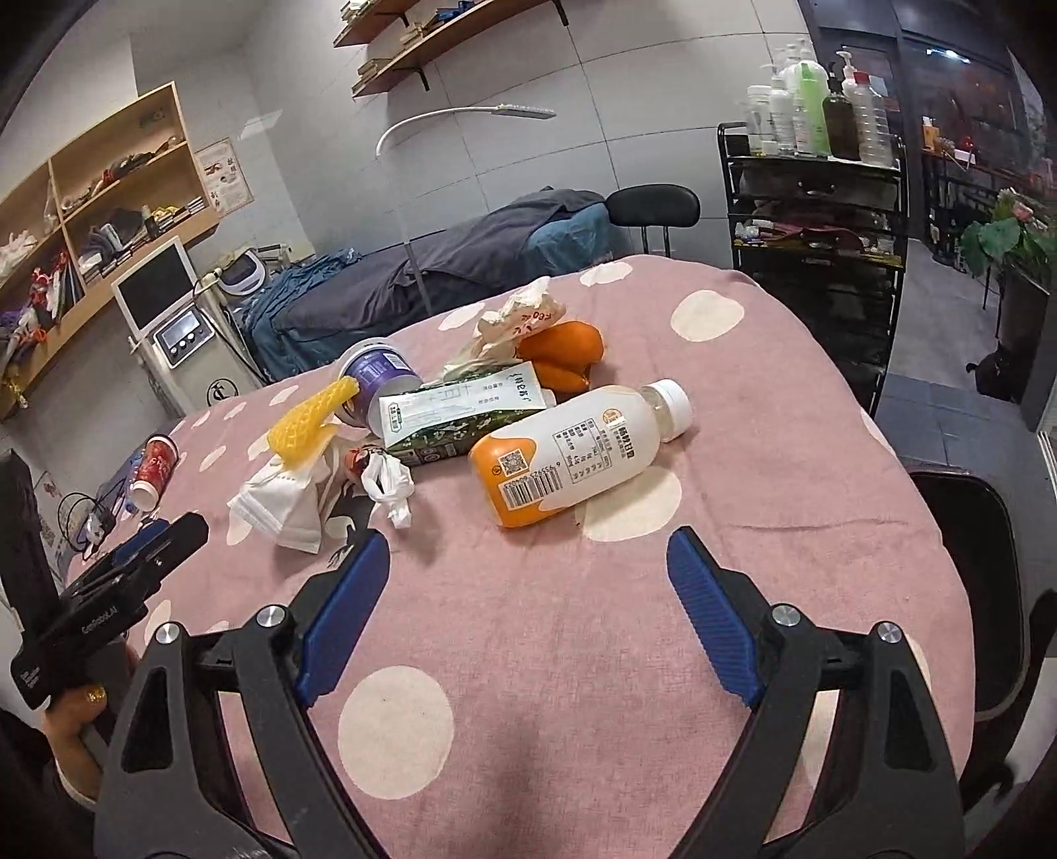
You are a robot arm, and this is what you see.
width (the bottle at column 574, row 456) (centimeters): 5.8
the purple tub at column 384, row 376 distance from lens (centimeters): 32.0
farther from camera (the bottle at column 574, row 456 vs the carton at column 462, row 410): carton
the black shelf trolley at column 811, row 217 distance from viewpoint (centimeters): 50.2
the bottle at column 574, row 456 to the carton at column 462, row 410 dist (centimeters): 9.9
